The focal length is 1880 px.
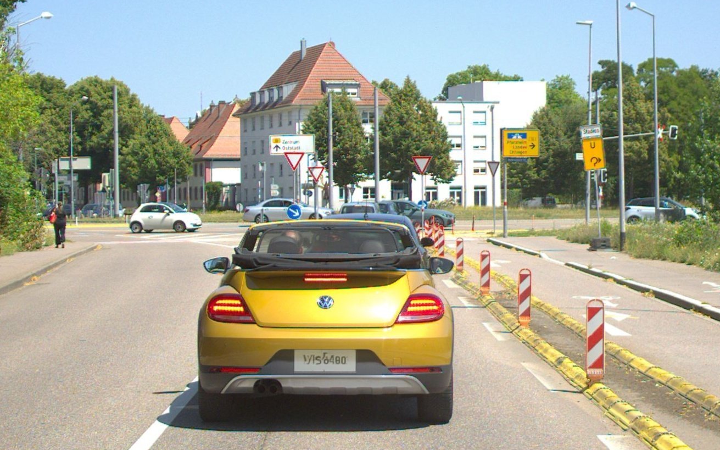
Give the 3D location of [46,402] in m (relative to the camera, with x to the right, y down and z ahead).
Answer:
(-2.57, 1.44, 15.46)

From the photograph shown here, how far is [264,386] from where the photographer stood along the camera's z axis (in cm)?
1212

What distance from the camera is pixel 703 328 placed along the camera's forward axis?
23.9m

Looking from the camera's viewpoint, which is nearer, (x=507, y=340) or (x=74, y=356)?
(x=74, y=356)

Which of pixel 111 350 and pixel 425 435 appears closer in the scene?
pixel 425 435

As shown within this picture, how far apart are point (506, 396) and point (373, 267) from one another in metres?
3.49

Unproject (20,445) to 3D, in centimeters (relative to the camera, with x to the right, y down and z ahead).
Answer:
(-226, 146, 1256)

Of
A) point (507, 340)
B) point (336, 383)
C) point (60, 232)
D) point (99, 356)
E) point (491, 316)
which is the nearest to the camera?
point (336, 383)

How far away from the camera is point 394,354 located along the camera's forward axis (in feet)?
39.8

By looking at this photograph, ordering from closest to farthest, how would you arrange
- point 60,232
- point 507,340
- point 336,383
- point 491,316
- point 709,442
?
1. point 336,383
2. point 709,442
3. point 507,340
4. point 491,316
5. point 60,232

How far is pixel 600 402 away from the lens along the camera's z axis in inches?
604

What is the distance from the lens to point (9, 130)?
31832 mm

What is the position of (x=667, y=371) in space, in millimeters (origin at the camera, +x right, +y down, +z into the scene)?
(2811, 1325, 17154)

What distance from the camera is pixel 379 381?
11941mm

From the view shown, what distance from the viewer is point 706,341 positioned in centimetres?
2202

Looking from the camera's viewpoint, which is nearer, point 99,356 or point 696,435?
point 696,435

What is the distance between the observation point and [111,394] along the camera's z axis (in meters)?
16.0

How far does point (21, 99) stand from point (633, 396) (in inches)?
712

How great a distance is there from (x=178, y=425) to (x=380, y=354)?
2.21 m

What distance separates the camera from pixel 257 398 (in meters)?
12.2

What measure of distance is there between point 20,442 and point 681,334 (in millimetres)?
11921

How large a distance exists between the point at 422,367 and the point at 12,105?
2043 centimetres

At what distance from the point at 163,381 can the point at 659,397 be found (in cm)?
453
